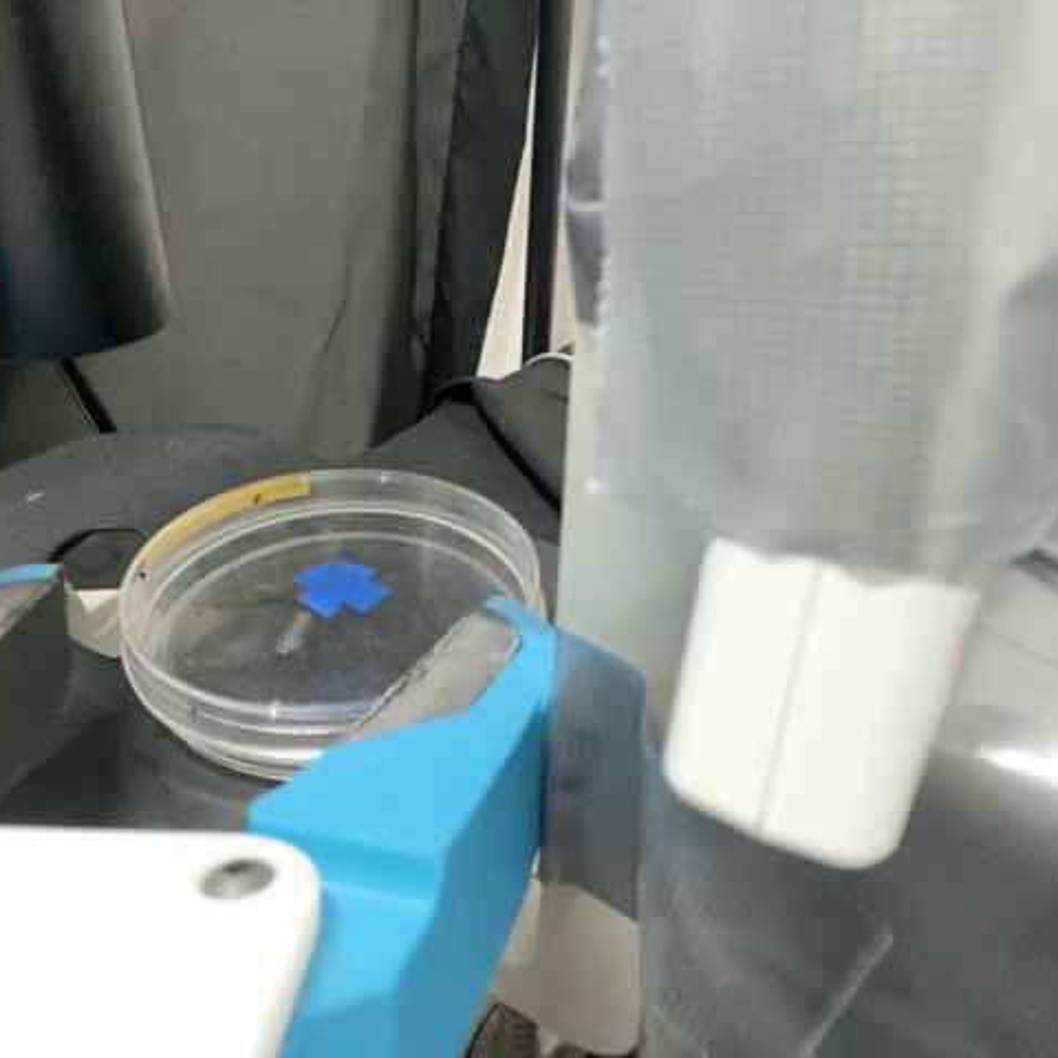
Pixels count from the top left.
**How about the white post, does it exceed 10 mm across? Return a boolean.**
True

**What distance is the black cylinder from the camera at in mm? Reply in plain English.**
The black cylinder sits 163 mm from the camera.

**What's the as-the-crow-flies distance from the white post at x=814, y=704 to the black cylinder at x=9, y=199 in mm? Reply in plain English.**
The 3D distance between the white post and the black cylinder comes to 157 mm.

